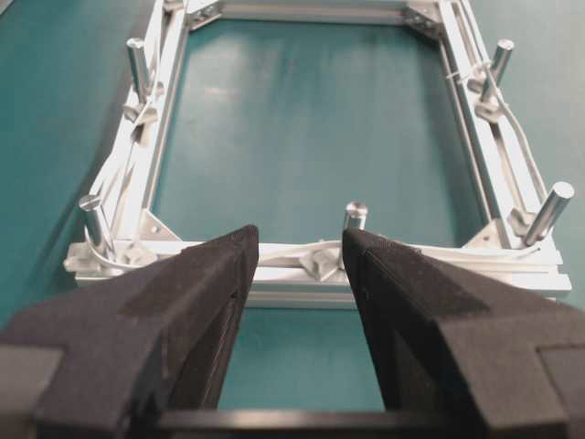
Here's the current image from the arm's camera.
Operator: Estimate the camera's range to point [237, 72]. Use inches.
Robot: 20.8 in.
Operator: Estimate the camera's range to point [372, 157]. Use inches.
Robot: 18.3 in.
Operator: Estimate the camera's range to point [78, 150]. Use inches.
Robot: 18.0 in.
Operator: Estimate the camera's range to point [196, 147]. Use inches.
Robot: 18.3 in.
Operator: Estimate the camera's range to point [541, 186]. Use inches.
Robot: 16.9 in.
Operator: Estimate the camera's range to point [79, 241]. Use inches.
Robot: 15.8 in.
